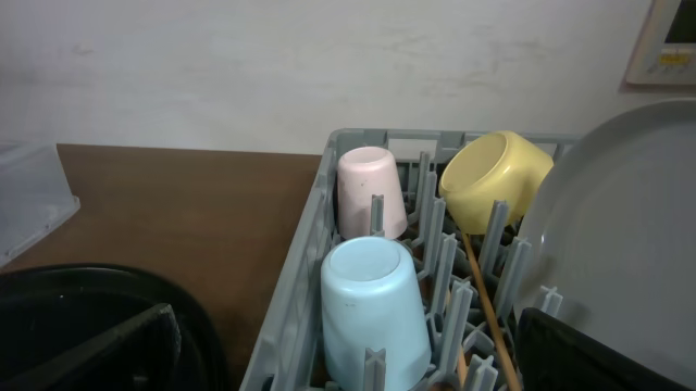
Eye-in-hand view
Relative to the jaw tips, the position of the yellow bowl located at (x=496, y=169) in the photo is higher.
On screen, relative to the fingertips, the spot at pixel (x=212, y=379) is lower.
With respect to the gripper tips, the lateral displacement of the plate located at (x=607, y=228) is 19.4 cm right.
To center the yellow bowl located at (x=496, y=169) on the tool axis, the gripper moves 14.1 cm right and 4.6 cm down.
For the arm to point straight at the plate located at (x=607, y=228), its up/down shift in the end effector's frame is 6.0 cm down.
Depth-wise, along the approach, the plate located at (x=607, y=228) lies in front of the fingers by 15.5 cm.
